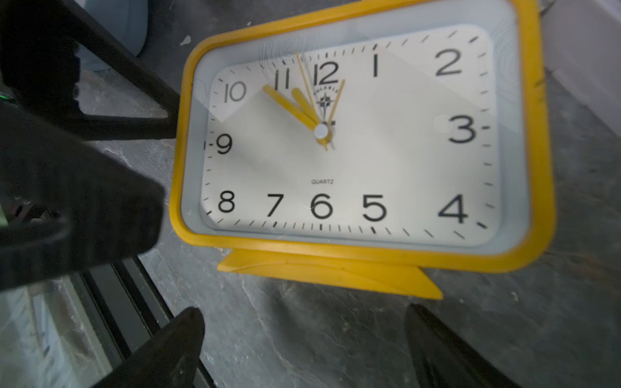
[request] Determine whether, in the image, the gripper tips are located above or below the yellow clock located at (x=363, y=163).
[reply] below
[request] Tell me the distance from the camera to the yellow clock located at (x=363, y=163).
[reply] 0.096 m
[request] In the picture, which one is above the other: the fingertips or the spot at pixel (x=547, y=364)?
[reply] the fingertips
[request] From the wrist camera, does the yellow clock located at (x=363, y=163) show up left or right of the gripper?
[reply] right
